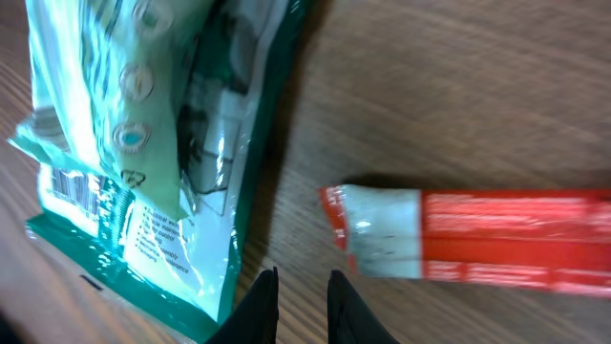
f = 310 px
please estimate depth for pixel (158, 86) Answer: The scene depth at pixel (158, 86) is 100 mm.
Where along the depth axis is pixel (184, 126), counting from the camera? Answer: The camera sees pixel (184, 126) at a depth of 122 mm.
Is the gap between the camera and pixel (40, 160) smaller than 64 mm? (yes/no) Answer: no
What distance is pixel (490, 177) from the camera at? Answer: The camera is separated from pixel (490, 177) by 92 mm.
